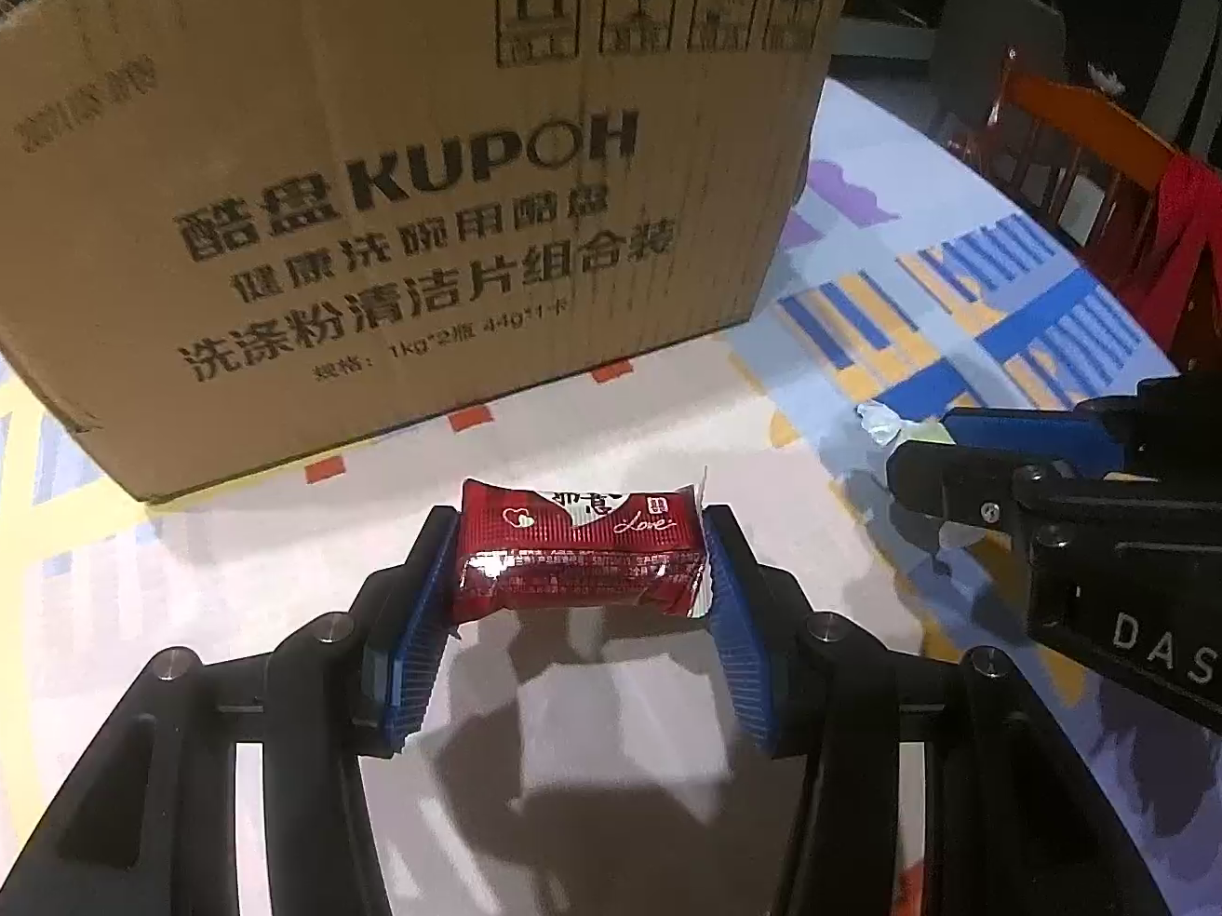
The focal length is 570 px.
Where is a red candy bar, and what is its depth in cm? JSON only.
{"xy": [526, 549], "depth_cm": 10.4}
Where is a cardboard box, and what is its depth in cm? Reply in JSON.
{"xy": [324, 168], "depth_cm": 10.0}
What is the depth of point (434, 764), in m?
0.114
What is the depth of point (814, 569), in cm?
14.9
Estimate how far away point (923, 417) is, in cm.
18.4
